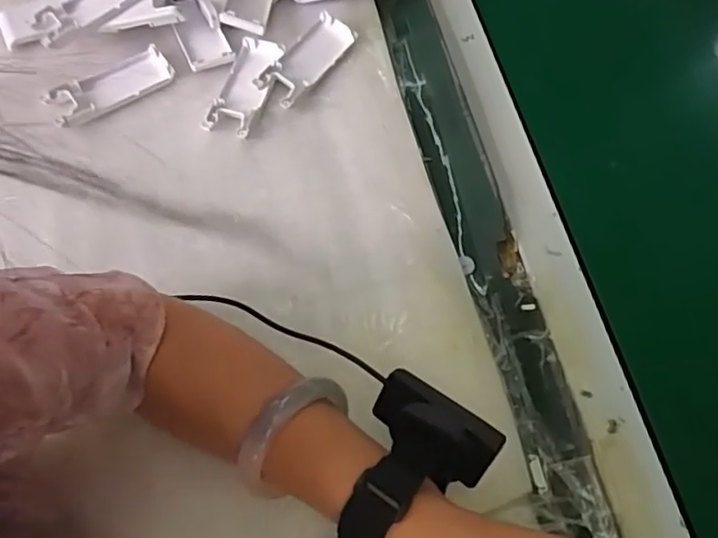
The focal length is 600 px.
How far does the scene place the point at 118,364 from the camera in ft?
1.036

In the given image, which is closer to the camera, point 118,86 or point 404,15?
point 118,86

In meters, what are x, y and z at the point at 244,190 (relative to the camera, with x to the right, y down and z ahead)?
(-0.092, -0.063, 0.483)

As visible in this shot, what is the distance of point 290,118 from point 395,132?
0.089m

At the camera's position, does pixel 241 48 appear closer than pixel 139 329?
No

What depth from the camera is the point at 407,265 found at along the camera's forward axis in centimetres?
44.2

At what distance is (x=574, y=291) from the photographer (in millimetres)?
444

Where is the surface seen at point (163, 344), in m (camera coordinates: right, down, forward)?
(-0.107, 0.042, 0.332)

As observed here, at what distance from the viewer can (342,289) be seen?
0.432 metres

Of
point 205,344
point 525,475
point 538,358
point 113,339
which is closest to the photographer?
point 113,339

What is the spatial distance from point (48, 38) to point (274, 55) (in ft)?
0.635

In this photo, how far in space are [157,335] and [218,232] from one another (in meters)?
0.149

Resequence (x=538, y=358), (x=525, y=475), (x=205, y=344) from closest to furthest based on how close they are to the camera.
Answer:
(x=205, y=344)
(x=525, y=475)
(x=538, y=358)

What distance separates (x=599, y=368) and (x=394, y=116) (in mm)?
255

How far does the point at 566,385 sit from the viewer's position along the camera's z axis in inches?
16.19

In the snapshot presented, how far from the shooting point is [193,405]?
32.2 centimetres

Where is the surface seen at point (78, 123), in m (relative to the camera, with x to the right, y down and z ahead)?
(-0.228, -0.119, 0.491)

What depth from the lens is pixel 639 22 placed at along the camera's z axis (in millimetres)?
923

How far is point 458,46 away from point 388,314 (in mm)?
280

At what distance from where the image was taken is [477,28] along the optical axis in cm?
55.7

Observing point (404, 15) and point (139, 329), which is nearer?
point (139, 329)

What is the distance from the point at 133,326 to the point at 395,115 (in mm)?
287

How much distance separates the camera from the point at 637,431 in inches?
15.65
